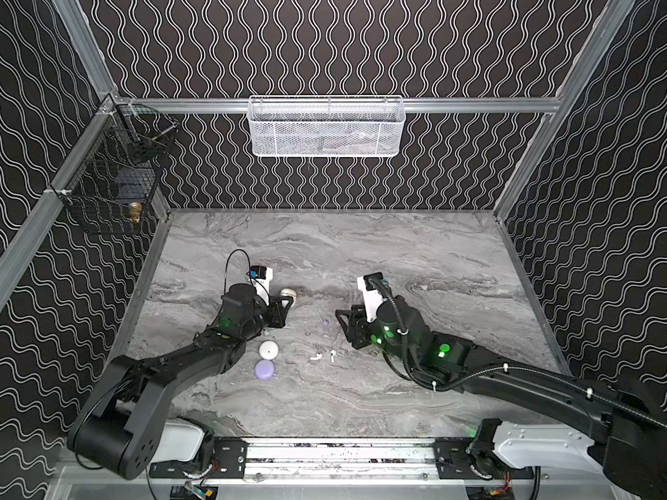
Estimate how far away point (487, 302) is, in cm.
101.0
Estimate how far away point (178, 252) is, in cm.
112.1
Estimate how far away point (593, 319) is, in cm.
85.0
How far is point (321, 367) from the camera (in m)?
0.893
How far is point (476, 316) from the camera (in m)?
0.978
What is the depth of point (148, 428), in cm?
43.8
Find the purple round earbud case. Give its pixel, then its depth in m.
(265, 368), 0.874 m
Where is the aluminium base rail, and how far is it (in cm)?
(265, 460), 77.3 cm
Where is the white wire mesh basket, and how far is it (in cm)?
(355, 130), 96.7 cm
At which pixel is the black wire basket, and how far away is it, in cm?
(110, 179), 95.2 cm
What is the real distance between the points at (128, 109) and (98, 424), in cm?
79.2
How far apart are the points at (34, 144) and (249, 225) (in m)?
0.620
